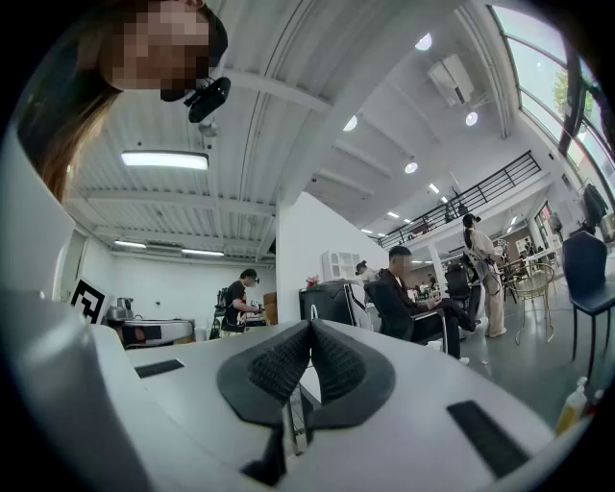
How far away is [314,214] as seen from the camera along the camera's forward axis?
3765 mm

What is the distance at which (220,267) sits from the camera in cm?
438.3

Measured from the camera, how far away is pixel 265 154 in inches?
66.27

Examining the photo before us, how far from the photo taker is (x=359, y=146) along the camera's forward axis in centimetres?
484.3

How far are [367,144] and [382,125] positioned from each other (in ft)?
3.091

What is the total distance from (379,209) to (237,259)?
6923mm

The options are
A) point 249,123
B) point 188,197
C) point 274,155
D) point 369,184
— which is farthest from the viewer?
point 369,184

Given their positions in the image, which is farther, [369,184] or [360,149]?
[369,184]

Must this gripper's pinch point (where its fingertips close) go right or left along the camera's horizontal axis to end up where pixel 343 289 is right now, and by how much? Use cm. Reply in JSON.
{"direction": "right", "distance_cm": 39.3}

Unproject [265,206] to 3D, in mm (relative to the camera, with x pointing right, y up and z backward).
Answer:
(-842, 794, -2646)

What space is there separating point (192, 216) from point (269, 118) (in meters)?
2.707

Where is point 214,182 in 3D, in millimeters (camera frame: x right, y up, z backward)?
(-1358, 939, -1760)

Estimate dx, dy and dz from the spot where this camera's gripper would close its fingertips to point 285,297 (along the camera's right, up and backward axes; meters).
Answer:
(-0.315, -0.605, -1.762)

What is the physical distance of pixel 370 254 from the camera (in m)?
4.198

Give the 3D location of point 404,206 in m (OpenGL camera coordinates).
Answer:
(4.699, 2.096, -6.427)

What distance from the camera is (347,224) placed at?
13.895ft

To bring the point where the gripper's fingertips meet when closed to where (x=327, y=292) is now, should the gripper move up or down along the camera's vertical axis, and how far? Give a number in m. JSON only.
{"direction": "down", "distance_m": 0.436}

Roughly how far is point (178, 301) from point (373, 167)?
896.8 centimetres

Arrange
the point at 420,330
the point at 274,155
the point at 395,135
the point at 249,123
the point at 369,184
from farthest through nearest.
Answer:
the point at 369,184
the point at 395,135
the point at 274,155
the point at 249,123
the point at 420,330

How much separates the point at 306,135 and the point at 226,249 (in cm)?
394.9

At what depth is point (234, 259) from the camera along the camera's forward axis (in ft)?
14.749

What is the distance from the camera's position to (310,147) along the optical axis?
55.65 inches

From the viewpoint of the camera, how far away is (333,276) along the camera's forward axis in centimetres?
312.4

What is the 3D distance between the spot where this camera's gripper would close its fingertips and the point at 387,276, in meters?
1.377

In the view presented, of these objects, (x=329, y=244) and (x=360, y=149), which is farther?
(x=360, y=149)

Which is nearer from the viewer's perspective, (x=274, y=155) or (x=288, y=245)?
(x=274, y=155)

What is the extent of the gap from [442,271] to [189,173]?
7766 millimetres
